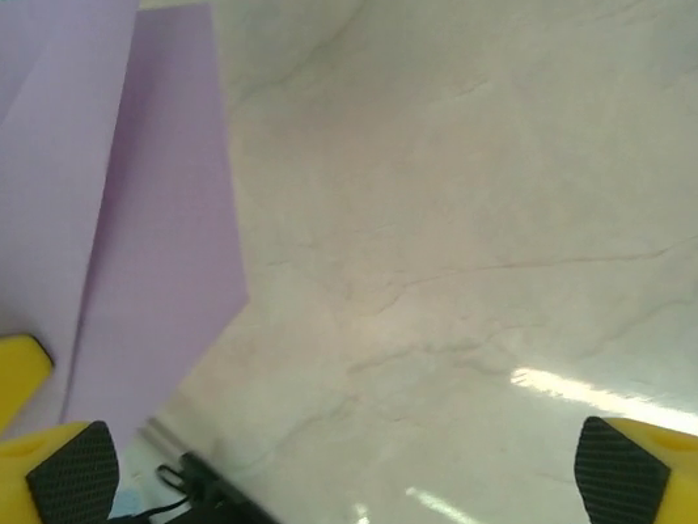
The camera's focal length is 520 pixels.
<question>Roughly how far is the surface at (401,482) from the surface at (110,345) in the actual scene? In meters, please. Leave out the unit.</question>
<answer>0.206</answer>
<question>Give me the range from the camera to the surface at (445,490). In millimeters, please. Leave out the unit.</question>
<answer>291</answer>
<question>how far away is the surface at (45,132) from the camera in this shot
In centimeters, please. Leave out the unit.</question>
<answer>15.9</answer>
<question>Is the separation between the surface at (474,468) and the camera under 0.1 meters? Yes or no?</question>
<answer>No.</answer>
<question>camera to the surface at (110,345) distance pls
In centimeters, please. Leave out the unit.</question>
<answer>18.7</answer>
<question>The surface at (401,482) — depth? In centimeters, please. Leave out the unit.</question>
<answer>31.8</answer>
